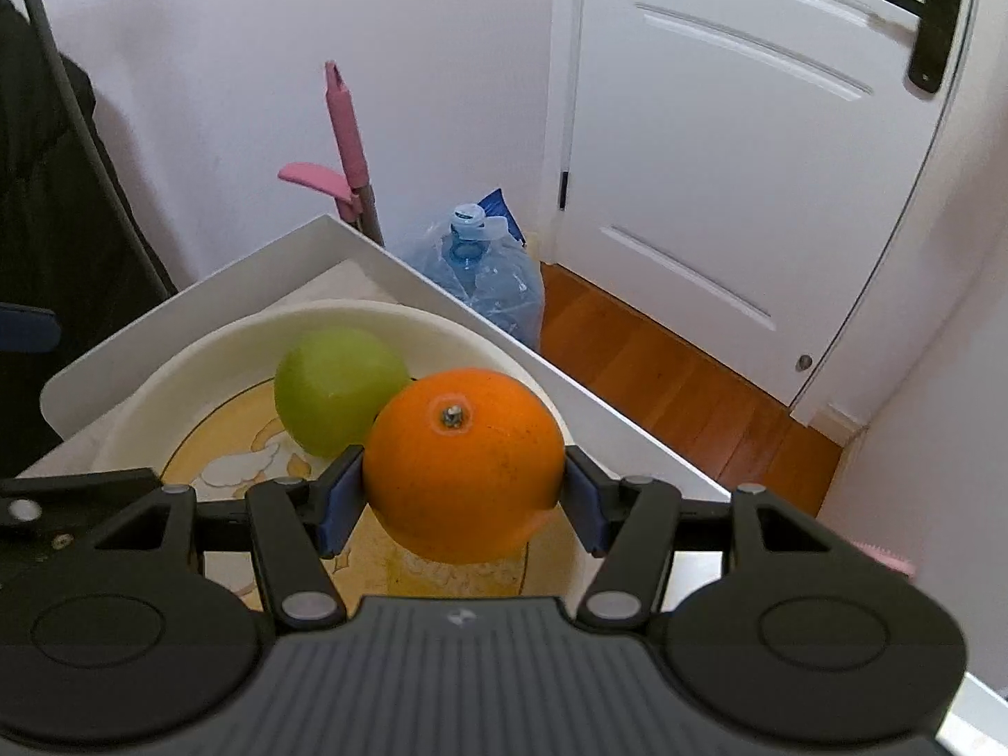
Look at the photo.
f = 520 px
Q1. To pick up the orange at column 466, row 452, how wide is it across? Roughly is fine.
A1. ~2 in.

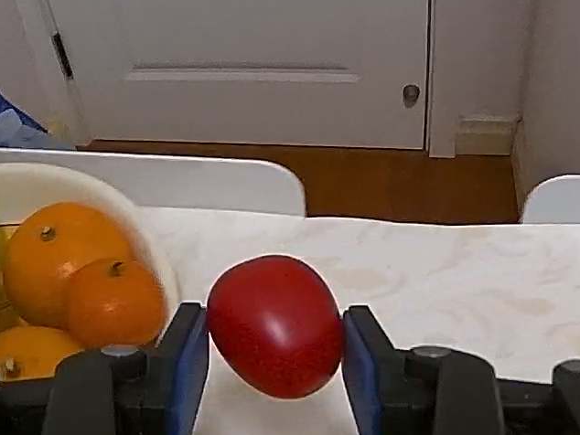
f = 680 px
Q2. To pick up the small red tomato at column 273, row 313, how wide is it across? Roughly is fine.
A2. ~1 in.

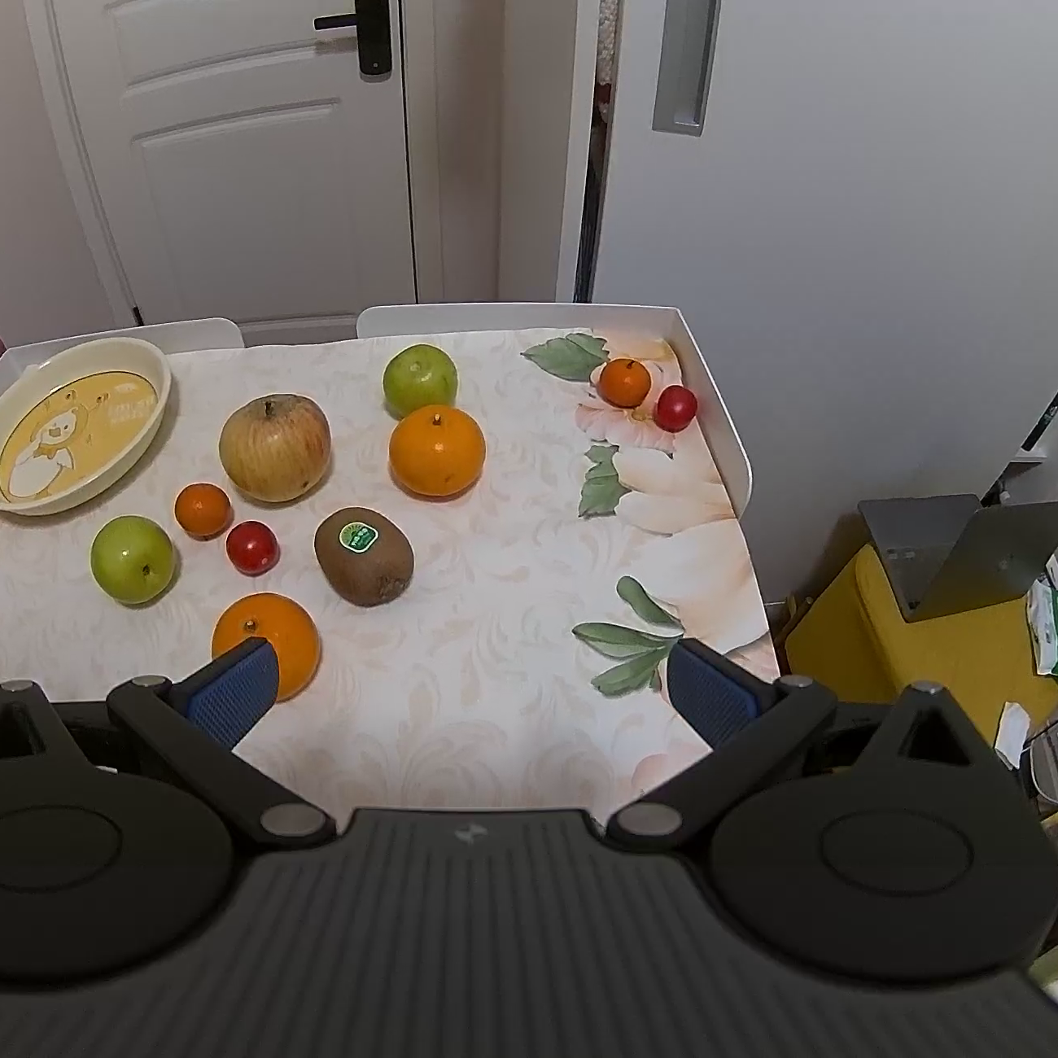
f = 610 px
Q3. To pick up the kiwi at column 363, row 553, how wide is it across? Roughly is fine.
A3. ~2 in.

